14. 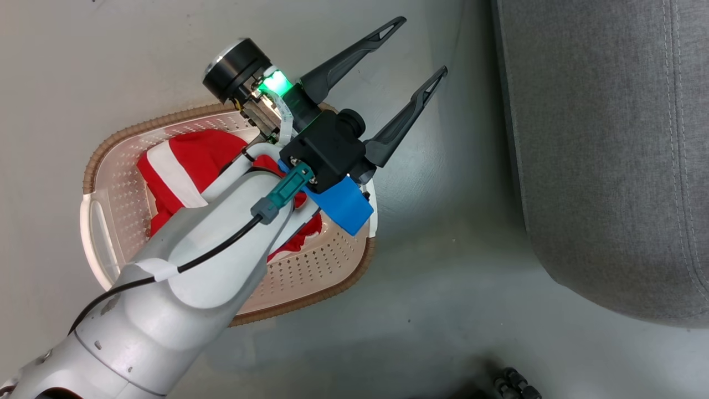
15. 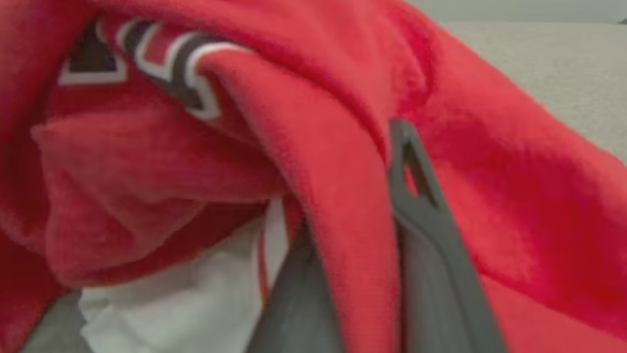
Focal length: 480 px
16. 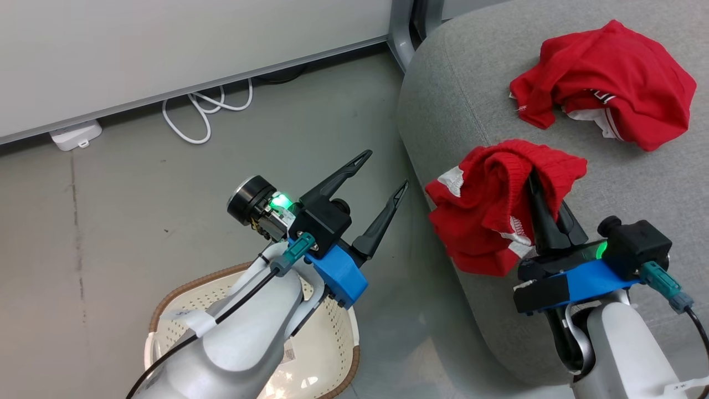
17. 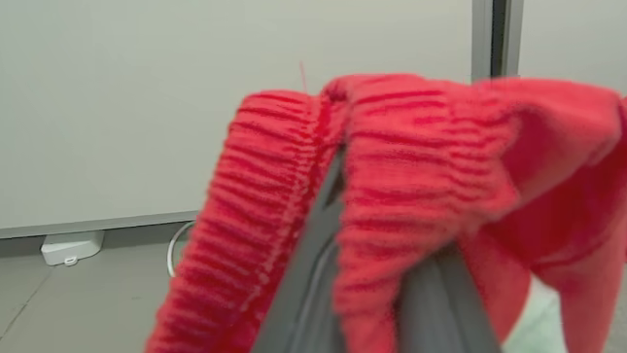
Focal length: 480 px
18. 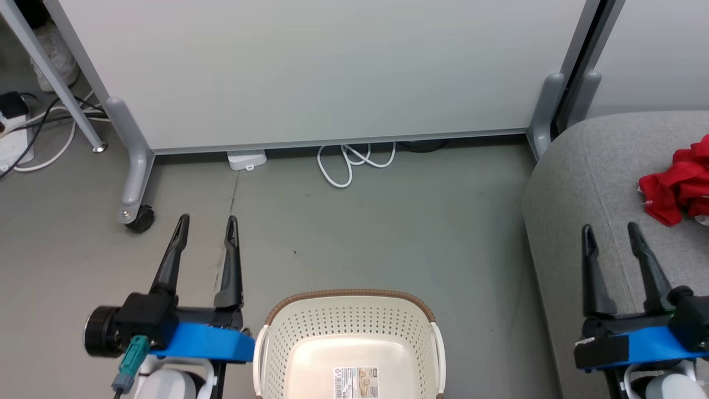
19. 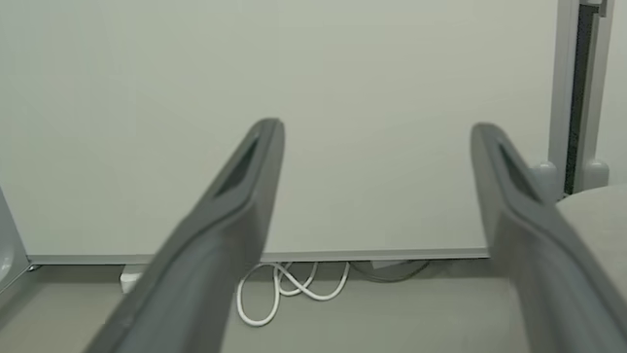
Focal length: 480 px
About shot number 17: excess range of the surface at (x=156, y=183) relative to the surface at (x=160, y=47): 0.14 meters
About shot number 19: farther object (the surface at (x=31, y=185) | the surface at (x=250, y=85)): the surface at (x=31, y=185)
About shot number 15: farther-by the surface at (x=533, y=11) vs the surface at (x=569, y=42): 0.45 meters
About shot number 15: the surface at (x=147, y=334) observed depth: 0.14 meters
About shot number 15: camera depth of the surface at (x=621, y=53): 0.35 meters
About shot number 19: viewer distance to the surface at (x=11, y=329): 0.93 meters
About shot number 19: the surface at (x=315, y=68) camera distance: 0.71 meters
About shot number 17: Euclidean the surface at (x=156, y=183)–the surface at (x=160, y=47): 0.24 meters
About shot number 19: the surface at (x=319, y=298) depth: 0.88 meters
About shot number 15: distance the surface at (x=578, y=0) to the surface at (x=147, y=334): 0.96 meters
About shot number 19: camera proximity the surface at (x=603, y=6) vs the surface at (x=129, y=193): the surface at (x=603, y=6)
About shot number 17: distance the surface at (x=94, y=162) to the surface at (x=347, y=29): 0.46 meters
